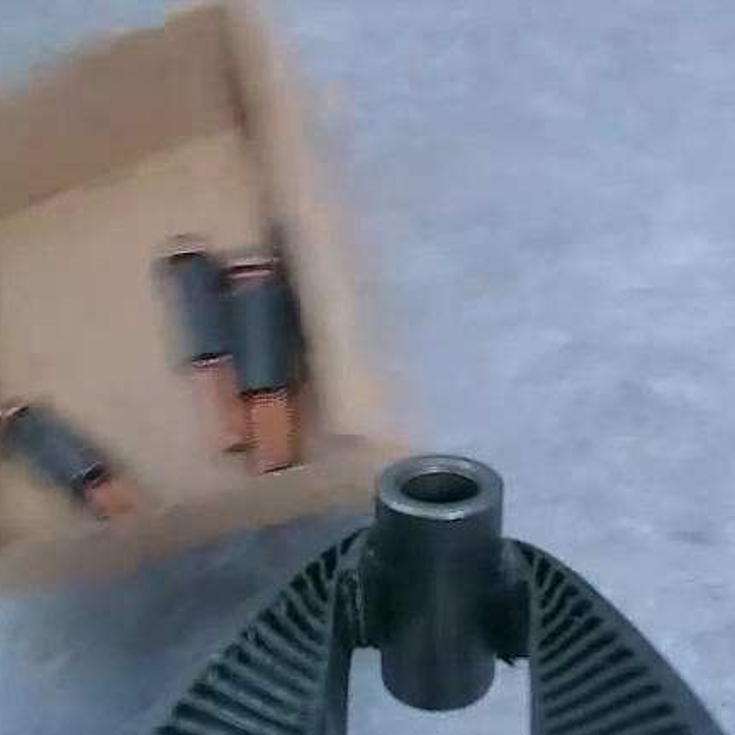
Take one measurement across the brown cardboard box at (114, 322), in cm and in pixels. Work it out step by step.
True span ≈ 15.6 cm
Edges: (59, 60), (162, 551)
Span in the image = √((162 − 59)² + (551 − 60)²) = 502 px
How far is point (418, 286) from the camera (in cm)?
24.9
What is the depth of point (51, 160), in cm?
27.1
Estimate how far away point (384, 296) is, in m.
0.25
